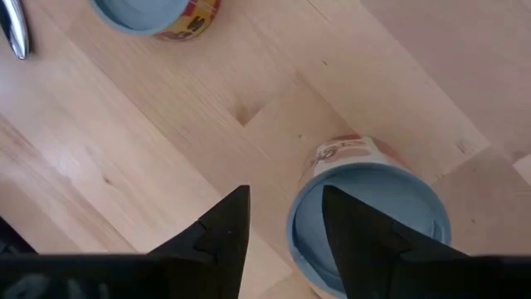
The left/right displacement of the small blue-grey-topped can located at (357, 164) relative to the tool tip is 2.5 cm right.
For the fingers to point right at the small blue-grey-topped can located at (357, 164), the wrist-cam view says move up.
